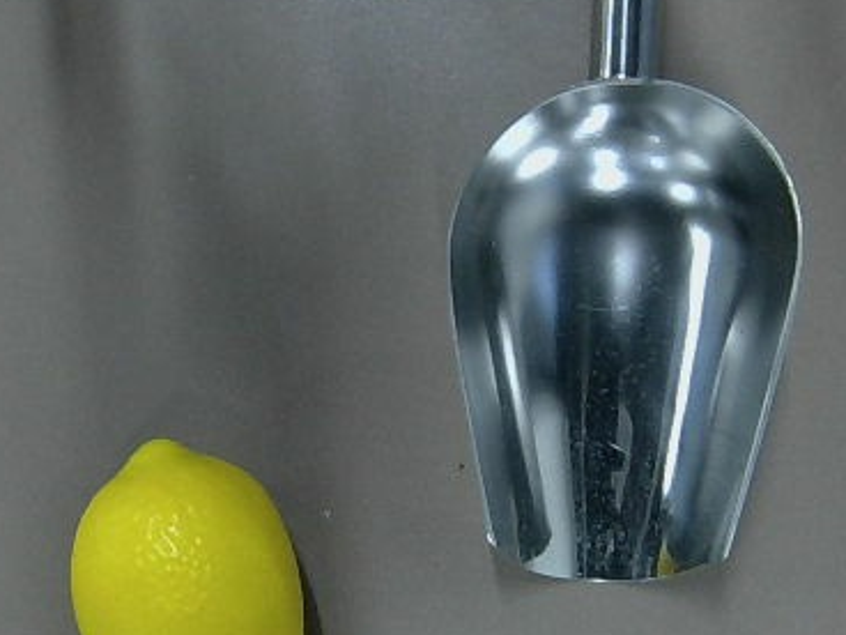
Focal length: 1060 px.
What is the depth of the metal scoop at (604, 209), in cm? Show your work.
Actual span ≈ 9.4 cm
Edges: (456, 209), (798, 209)
Span in the image = 798 − 456 = 342 px
Distance = focal length × actual span / span in the image = 1060 × 9.4 / 342 = 29.1 cm
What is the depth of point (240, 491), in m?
0.306
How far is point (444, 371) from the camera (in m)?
0.344
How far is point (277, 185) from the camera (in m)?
0.351
